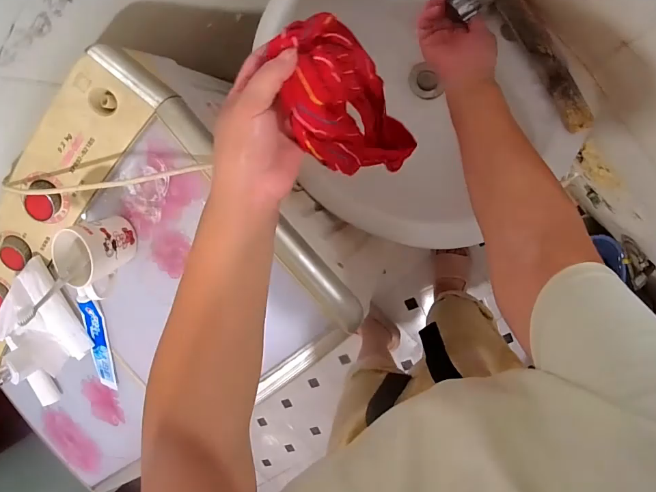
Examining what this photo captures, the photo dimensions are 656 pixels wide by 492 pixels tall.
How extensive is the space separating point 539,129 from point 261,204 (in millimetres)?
388

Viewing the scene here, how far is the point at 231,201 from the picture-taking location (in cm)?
28.0

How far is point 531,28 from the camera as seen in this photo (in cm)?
42.5

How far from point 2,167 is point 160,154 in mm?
265

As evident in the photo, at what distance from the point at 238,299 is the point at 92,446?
0.613 m

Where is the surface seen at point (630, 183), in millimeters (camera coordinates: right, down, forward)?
(535, -104, 596)

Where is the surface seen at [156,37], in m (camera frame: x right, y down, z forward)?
(-0.273, -0.325, 0.563)

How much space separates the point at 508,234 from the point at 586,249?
0.243ft

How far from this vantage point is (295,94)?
0.977 ft

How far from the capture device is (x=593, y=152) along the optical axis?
25.58 inches

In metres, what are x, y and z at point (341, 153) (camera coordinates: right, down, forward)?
(0.012, -0.085, 0.379)

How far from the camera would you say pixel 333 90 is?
299mm

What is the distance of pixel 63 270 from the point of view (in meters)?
0.428

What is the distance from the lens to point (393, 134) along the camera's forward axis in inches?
20.19

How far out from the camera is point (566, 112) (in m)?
0.449

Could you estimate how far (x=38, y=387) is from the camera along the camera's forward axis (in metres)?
0.570
